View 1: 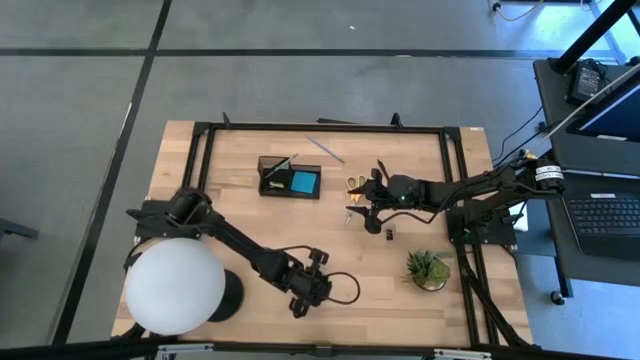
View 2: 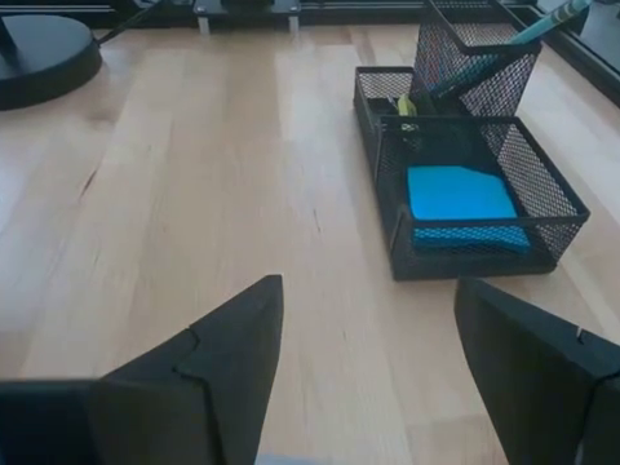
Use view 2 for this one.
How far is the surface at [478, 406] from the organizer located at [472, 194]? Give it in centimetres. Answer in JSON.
{"answer_cm": 15.4}
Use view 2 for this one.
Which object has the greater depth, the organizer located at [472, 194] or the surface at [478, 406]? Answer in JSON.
{"answer": "organizer located at [472, 194]"}
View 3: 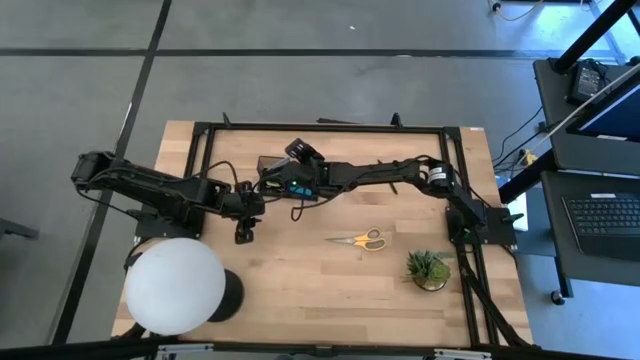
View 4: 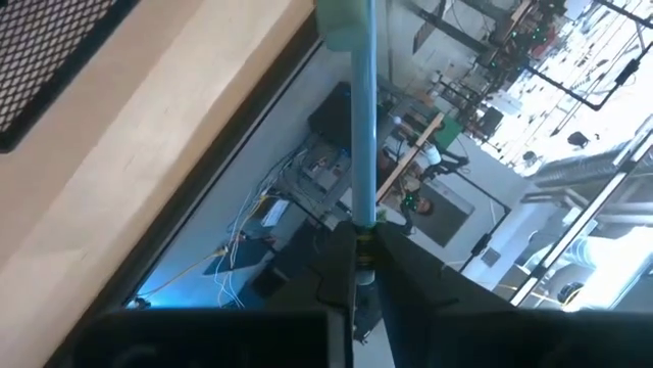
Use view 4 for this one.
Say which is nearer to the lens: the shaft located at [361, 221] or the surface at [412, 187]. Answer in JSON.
{"answer": "shaft located at [361, 221]"}
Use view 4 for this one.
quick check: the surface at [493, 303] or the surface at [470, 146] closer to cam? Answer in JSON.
{"answer": "surface at [493, 303]"}
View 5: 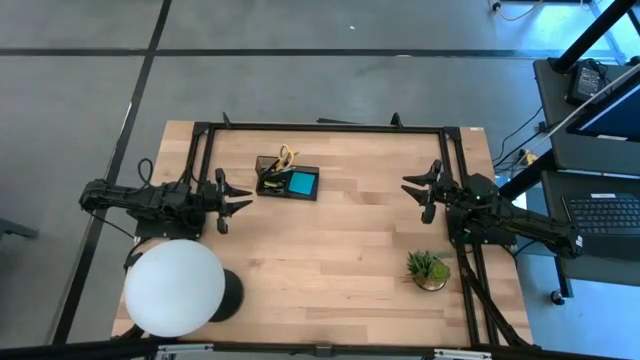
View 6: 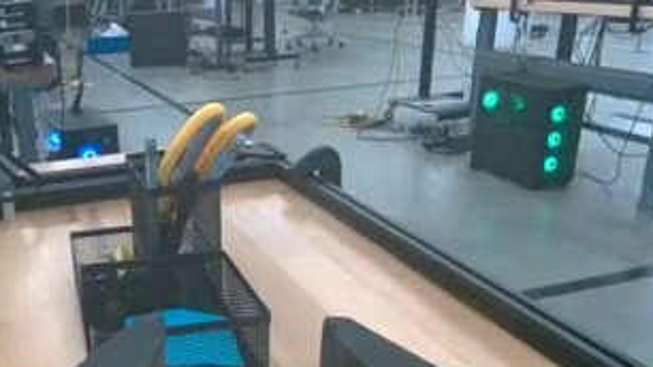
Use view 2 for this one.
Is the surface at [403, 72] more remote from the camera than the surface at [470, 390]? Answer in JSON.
{"answer": true}
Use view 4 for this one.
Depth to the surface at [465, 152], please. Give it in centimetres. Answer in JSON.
{"answer_cm": 324.1}
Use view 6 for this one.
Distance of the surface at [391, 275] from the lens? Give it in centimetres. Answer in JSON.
{"answer_cm": 58.3}
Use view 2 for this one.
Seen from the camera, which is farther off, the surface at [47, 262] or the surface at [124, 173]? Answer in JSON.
{"answer": "surface at [124, 173]"}
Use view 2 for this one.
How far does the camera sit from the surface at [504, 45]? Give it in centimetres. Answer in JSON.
{"answer_cm": 26.2}
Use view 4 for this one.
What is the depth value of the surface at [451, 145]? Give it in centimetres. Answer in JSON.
{"answer_cm": 325.5}
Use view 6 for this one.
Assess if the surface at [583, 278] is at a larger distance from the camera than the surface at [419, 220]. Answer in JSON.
{"answer": false}
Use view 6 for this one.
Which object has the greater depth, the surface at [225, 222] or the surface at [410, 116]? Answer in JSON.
{"answer": "surface at [410, 116]"}
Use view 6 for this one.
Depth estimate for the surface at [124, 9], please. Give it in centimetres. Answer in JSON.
{"answer_cm": 503.9}
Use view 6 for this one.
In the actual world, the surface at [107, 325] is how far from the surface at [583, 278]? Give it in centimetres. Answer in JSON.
{"answer_cm": 241.7}
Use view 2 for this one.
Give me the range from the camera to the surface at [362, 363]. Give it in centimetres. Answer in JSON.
{"answer_cm": 22.1}
